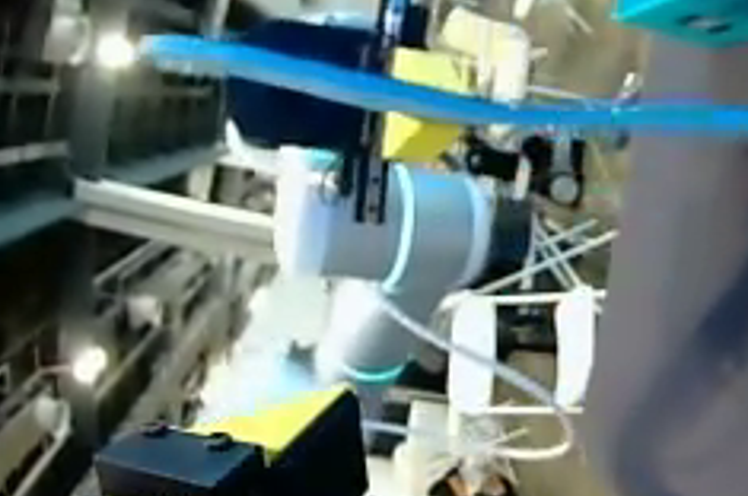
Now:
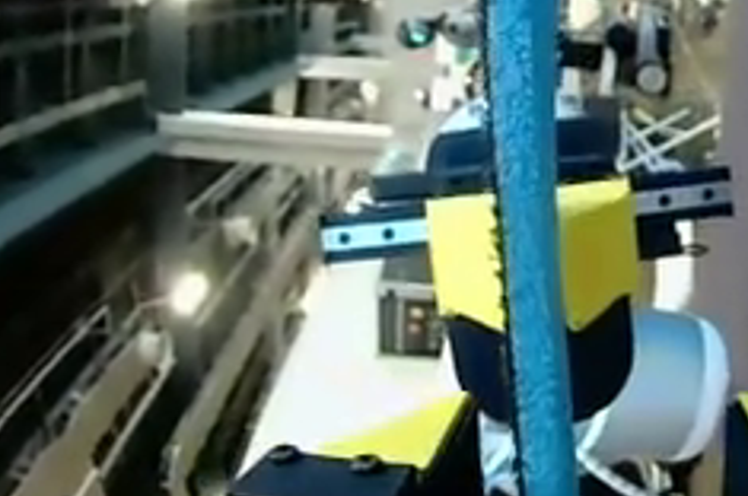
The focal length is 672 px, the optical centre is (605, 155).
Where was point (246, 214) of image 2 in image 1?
[152, 294]
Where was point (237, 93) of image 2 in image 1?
[154, 171]
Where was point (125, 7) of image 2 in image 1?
[57, 64]
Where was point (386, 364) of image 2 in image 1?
hidden
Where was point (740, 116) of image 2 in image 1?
[637, 197]
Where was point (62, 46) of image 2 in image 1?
out of view
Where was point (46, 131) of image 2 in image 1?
out of view
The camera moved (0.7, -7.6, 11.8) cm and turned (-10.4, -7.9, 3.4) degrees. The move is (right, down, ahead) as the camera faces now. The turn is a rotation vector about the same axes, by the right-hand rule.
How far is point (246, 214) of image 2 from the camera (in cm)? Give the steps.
Same point in image 1: (152, 294)
Lens distortion: too large to triangulate
Depth by eye ≈ 676.6 cm
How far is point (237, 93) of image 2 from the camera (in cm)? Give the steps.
Same point in image 1: (154, 171)
Lens distortion: too large to triangulate
Depth by eye ≈ 661.4 cm
